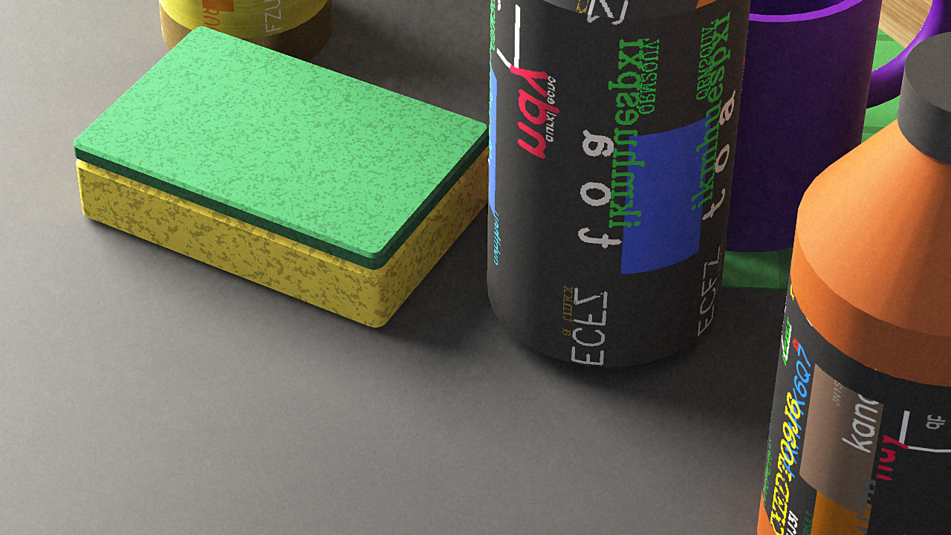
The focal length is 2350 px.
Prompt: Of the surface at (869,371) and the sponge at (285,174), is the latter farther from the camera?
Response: Yes

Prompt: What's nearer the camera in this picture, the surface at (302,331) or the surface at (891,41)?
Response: Out of the surface at (302,331) and the surface at (891,41), closest to the camera is the surface at (302,331).

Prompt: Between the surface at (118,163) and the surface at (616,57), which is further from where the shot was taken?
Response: When the surface at (616,57) and the surface at (118,163) are compared by camera distance, the farther is the surface at (118,163).

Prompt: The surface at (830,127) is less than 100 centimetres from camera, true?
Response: Yes

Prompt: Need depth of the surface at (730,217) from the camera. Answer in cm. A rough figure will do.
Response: In camera coordinates, the surface at (730,217) has a depth of 65 centimetres.

